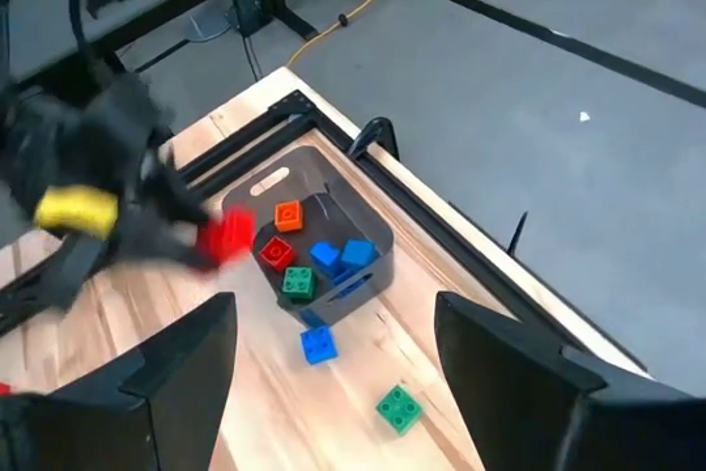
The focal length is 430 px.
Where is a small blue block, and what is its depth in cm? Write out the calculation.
Pixel: (319, 344)
Edges: (312, 328), (323, 360)
Size in the image = √((323 - 312)² + (360 - 328)²) = 34 px
Physical size ≈ 3.5 cm
Depth = focal length × physical size / size in the image = 430 × 3.5 / 34 = 44.3 cm
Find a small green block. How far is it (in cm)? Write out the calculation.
Pixel: (398, 407)
Edges: (388, 421), (412, 397)
Size in the image = √((412 - 388)² + (421 - 397)²) = 34 px
Physical size ≈ 3.2 cm
Depth = focal length × physical size / size in the image = 430 × 3.2 / 34 = 40.5 cm
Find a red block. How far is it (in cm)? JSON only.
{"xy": [279, 254], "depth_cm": 52.3}
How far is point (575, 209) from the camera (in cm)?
135.5
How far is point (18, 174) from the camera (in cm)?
25.8
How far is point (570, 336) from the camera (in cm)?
39.2
